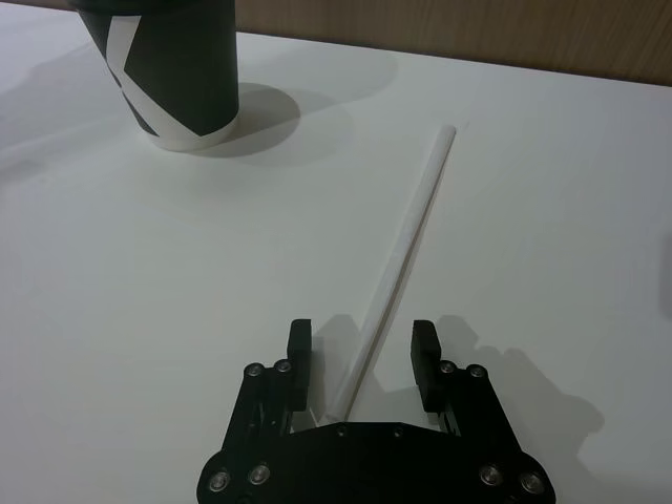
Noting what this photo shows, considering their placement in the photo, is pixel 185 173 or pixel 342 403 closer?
pixel 342 403

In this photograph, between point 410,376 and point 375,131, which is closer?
point 410,376

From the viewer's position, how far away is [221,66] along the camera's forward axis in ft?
0.77

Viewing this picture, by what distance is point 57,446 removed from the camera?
5.95 inches

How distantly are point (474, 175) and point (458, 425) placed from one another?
17.3 cm

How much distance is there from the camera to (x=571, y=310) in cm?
19.7

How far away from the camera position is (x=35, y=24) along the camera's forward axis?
0.39 metres

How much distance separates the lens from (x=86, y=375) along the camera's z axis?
0.17 metres

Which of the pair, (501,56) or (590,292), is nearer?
(590,292)

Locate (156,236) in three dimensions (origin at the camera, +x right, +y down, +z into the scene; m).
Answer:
(-0.096, -0.008, 0.220)

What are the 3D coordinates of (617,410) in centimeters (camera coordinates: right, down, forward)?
(11.4, 6.4, 16.6)

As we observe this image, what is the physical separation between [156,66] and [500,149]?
0.709 ft

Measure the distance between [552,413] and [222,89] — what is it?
239 millimetres

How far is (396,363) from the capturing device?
177 millimetres

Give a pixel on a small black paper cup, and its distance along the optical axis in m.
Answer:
(169,74), 0.220 m

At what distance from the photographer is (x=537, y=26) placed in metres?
0.33

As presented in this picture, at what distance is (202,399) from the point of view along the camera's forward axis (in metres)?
0.16

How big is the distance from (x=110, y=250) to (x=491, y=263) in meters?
0.20
